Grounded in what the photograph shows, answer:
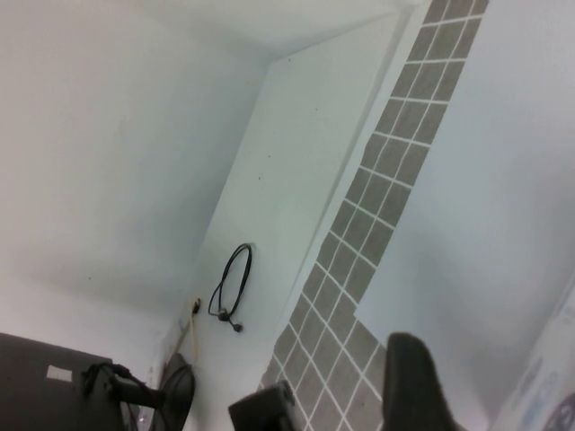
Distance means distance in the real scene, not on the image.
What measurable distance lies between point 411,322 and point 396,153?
0.701 ft

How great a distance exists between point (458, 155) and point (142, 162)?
1.057m

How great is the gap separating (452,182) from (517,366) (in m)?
0.147

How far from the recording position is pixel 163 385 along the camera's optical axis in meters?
1.018

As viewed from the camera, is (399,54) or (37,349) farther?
(37,349)

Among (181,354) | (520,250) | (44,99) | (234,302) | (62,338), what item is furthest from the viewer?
(62,338)

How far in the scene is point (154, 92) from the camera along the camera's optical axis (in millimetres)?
1281

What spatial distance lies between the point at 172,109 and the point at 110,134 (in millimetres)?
161

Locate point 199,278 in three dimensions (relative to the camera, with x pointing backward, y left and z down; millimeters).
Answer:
(-1146, 177, 103)

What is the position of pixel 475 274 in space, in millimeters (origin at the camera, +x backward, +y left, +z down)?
(-324, -115, 26)

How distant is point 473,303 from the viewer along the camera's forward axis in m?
0.317

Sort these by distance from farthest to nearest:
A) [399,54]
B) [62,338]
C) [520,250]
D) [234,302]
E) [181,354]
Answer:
[62,338] > [181,354] > [234,302] > [399,54] > [520,250]

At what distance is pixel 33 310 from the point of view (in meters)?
1.440

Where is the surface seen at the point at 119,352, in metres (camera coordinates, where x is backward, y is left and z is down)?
(-1.511, 0.457, 0.341)

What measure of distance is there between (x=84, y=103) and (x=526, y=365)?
1211 millimetres

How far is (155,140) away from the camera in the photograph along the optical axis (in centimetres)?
132.0

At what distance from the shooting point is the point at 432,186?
414 millimetres

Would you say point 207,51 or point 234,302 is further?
point 207,51

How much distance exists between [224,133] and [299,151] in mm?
552

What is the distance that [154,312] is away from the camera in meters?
1.478

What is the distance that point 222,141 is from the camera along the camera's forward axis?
1.337m

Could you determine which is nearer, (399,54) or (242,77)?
(399,54)

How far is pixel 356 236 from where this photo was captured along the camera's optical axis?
55.2 centimetres
